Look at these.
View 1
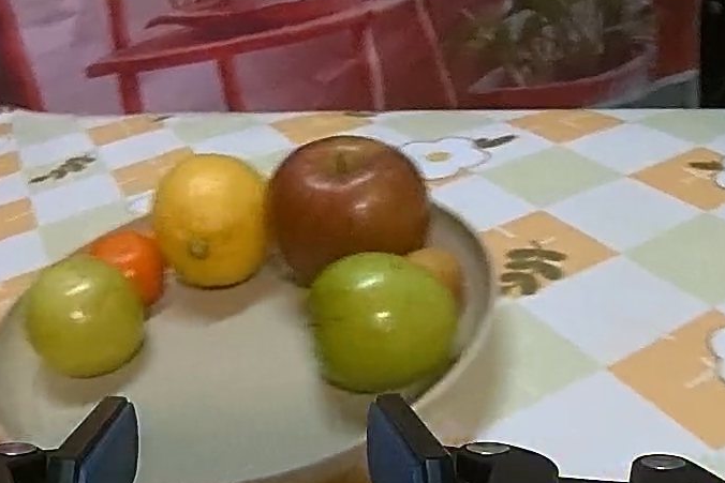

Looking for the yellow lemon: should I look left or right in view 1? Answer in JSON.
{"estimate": "left"}
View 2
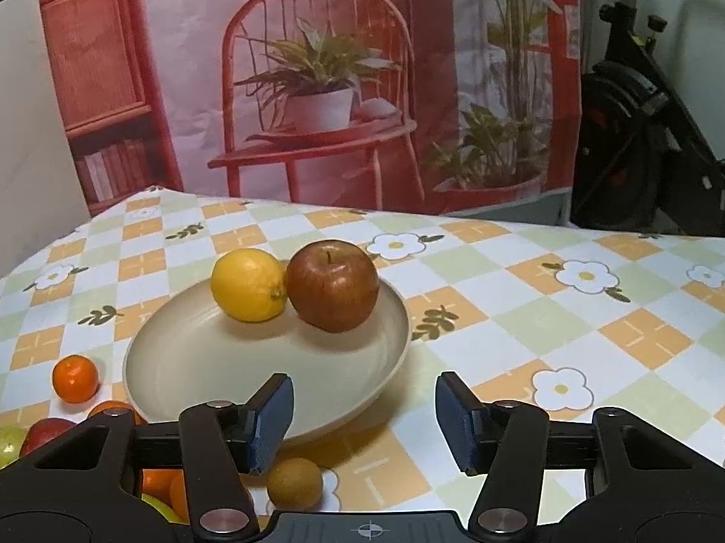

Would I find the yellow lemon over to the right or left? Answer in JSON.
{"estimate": "left"}
